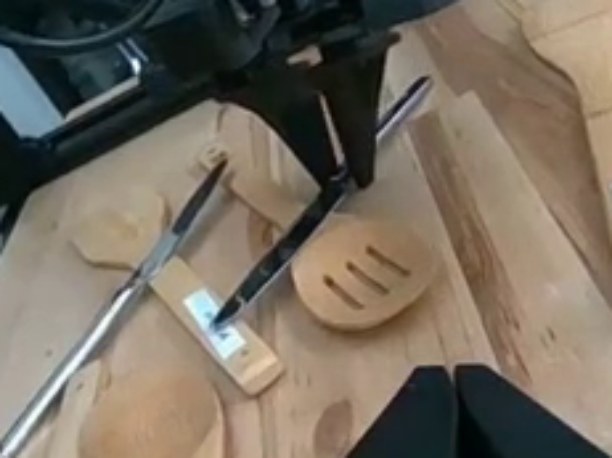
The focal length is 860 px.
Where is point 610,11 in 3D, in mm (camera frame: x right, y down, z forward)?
(172, -122, 472)

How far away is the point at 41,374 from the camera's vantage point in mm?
475

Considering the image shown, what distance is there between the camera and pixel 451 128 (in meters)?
0.469

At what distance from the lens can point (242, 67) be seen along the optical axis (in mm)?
388

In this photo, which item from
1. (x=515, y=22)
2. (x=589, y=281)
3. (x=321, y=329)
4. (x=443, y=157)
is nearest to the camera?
(x=589, y=281)

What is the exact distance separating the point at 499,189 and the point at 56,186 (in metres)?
0.453

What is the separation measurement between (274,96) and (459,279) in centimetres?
12.5

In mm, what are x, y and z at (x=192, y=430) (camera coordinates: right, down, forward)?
(-45, 82, 352)

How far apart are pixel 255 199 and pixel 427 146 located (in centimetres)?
10.7

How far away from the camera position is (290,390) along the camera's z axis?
35.2cm

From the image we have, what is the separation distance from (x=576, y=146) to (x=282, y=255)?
0.150 meters

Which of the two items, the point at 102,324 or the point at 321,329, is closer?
the point at 321,329

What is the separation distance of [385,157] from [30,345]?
0.233m

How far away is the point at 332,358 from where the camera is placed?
0.355 m

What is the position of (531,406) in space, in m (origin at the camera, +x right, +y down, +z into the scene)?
(0.024, 0.019, 0.089)

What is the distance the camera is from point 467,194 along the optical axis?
0.404 m

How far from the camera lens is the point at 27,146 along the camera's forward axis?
75.3cm

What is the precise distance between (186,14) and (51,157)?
43.2 cm

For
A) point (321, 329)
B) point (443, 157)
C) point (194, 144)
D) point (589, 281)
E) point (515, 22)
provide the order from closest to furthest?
point (589, 281), point (321, 329), point (443, 157), point (515, 22), point (194, 144)

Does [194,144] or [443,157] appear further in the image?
[194,144]

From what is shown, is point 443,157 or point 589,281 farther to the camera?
point 443,157

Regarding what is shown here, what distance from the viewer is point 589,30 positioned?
0.467m

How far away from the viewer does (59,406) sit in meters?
0.442
